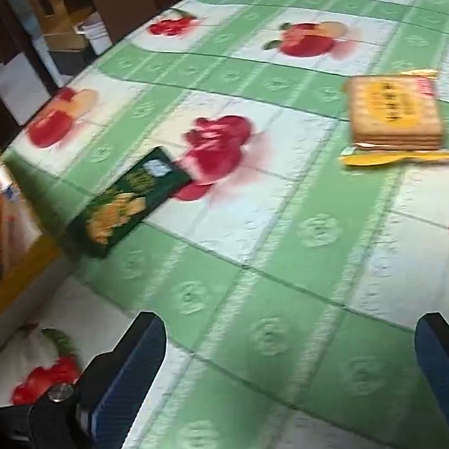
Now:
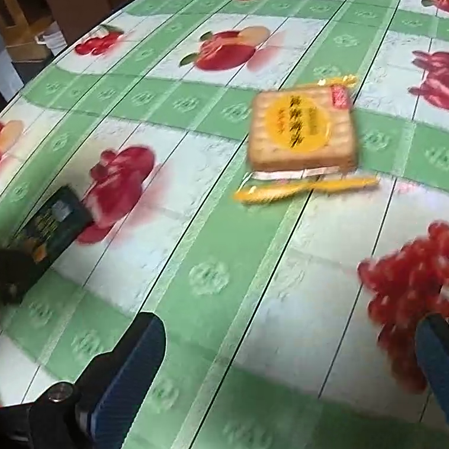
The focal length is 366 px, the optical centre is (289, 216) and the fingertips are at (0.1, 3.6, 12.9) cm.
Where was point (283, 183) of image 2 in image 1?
[383, 153]
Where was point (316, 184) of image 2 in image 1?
[411, 156]
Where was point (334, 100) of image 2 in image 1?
[421, 88]
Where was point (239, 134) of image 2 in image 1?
[332, 112]
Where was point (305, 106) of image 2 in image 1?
[397, 91]
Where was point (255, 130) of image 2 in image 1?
[355, 107]
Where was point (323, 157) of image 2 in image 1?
[417, 134]
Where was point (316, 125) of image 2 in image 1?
[409, 107]
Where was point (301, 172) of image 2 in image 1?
[398, 145]
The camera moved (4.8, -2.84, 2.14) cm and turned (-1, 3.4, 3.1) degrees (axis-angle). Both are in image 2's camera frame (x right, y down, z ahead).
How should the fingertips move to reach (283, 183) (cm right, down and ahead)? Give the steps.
Match in image 1: (383, 153)
Lens distortion: small
Corrected for the turn = (383, 153) rotated by (1, -3.4, -3.1) degrees = (357, 143)
Shift in x = 357 - 283 = 74 px
Pixels from centre = 357 - 289 = 68 px
Depth = (focal length * move right - pixels from centre * move ahead) / shift = (366 * 4.8 - 68 * 2.14) / 74 = (1756.8 - 145.52) / 74 = 1611.28 / 74 = 21.8 cm
Right of the camera = (x - centre x) * depth / focal length = (283 - 289) * 21.8 / 366 = -0.4 cm
Down from the camera = (y - centre y) * depth / focal length = (183 - 216) * 21.8 / 366 = -2.0 cm
From the fingertips = (right, down, depth) - fingertips = (-0.4, -2.0, 21.8) - (0.1, 3.6, 12.9) = (-0.5, -5.6, 8.9) cm
Would closing now pinch that exact spot? no
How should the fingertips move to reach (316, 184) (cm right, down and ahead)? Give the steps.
Match in image 1: (411, 156)
Lens distortion: too large to triangulate
Depth by eye ~ 20.6 cm
Right of the camera = (x - centre x) * depth / focal length = (316 - 289) * 20.6 / 366 = 1.5 cm
Down from the camera = (y - centre y) * depth / focal length = (184 - 216) * 20.6 / 366 = -1.8 cm
From the fingertips = (right, down, depth) - fingertips = (1.5, -1.8, 20.6) - (0.1, 3.6, 12.9) = (1.4, -5.4, 7.7) cm
Would closing now pinch that exact spot? no
